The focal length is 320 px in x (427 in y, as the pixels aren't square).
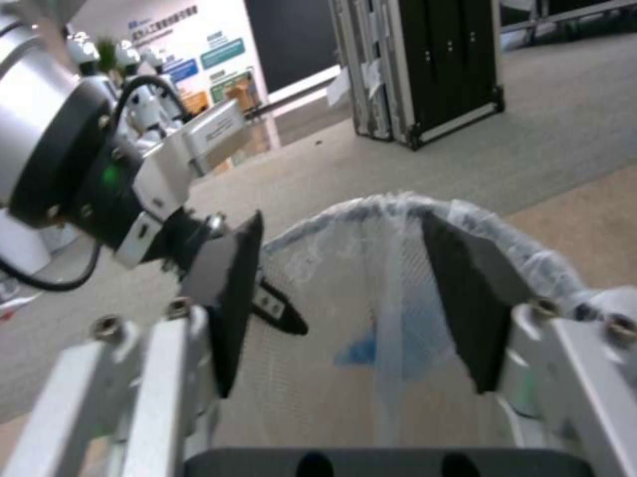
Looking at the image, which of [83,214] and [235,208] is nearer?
[83,214]

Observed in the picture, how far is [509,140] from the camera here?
1.241m

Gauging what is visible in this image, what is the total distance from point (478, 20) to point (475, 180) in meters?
0.662

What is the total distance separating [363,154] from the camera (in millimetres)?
1762

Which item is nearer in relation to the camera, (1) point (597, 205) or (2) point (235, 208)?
(1) point (597, 205)

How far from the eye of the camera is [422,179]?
124.1 cm

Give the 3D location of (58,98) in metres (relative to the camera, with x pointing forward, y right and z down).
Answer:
(0.164, -0.134, -0.053)

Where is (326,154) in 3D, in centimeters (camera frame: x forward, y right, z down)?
(202.5, 4.5, -38.2)

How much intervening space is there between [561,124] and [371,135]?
3.076 feet

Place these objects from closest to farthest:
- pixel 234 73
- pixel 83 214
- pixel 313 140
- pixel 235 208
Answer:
1. pixel 83 214
2. pixel 235 208
3. pixel 313 140
4. pixel 234 73

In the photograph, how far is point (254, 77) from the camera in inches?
205.39

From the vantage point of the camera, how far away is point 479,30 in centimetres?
140.4

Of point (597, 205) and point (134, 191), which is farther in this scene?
point (597, 205)

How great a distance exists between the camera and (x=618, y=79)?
1.324 meters

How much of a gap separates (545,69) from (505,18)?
3.193ft

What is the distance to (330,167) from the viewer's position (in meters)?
1.795

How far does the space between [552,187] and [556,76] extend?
1.101 m

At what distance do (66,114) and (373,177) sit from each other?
4.378 feet

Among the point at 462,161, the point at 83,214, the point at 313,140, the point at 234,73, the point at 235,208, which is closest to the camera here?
the point at 83,214

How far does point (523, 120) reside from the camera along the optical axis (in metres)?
1.345

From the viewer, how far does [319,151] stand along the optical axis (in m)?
2.179

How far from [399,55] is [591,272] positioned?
1053 millimetres

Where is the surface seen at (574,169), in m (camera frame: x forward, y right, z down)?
(0.916, 0.738, -0.141)
